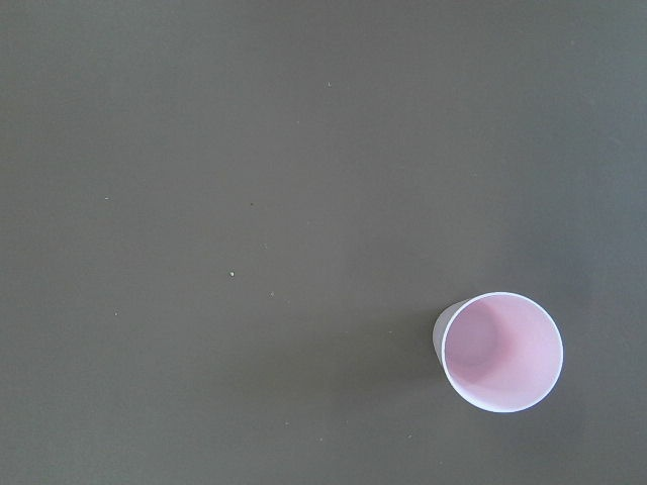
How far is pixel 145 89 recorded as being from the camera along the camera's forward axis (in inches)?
15.95

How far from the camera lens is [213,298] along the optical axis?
0.390 m

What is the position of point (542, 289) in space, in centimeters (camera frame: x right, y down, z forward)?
(17.8, 3.6, 38.4)

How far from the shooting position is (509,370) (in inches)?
14.35

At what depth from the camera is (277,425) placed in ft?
1.248

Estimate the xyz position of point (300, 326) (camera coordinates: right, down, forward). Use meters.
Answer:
(-0.019, 0.067, 0.386)

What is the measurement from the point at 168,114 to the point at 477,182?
0.268 metres

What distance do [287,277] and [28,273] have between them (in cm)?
21.9

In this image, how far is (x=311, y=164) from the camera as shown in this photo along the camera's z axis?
0.396m

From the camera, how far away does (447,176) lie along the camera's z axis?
0.393 metres

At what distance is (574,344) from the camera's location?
1.248 ft

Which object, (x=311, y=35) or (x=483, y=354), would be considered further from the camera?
(x=311, y=35)

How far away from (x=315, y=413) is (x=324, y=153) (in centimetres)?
21.5

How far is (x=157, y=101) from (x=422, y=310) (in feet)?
0.938

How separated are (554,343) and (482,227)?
10.7cm

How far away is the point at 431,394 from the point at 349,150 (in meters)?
0.212

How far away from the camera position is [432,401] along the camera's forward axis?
38.0 cm

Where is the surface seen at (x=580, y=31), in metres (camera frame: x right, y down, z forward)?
(0.219, -0.182, 0.400)

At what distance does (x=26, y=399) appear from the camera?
387 mm
